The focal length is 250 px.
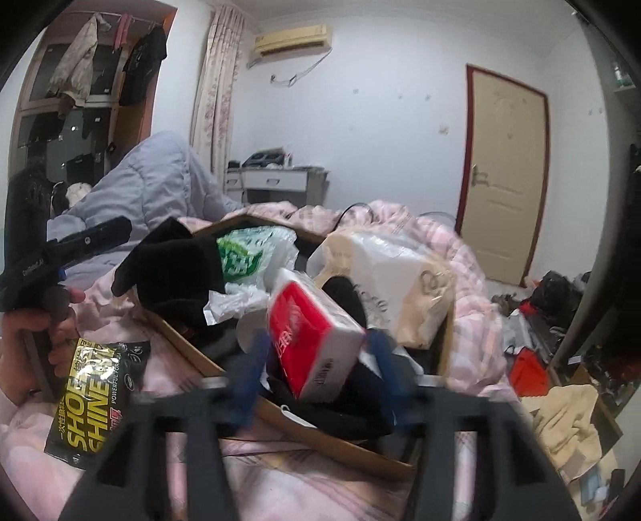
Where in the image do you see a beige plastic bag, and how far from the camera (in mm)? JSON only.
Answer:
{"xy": [401, 289], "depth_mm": 205}

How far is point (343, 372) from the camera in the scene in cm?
10.5

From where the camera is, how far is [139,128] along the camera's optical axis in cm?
123.0

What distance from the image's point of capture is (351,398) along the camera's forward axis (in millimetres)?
113

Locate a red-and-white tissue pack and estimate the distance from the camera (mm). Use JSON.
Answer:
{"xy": [317, 341], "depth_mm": 99}

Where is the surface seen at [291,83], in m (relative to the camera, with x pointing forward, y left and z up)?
(1.912, 0.265, 1.910)

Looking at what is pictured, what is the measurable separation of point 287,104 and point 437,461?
2.649m

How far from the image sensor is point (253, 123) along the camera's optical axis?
7.183 ft

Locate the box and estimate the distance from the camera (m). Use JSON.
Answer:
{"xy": [305, 437], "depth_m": 0.117}

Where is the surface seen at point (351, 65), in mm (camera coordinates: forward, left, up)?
(1678, -318, 1962)

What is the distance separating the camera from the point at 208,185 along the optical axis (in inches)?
29.81

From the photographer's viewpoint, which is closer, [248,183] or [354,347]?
[354,347]

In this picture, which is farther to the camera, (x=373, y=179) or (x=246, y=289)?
(x=373, y=179)

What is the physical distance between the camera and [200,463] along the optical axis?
0.134 ft

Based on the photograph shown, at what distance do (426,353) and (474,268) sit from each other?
435 millimetres

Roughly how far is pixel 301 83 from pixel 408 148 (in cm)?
123.4

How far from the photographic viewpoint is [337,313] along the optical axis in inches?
4.24

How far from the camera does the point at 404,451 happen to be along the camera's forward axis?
0.118 m

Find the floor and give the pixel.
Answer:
(607,462)

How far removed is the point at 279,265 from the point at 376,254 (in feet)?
0.294

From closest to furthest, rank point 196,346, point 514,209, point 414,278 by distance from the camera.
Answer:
point 196,346 < point 414,278 < point 514,209

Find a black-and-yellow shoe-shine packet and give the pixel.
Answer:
(96, 389)
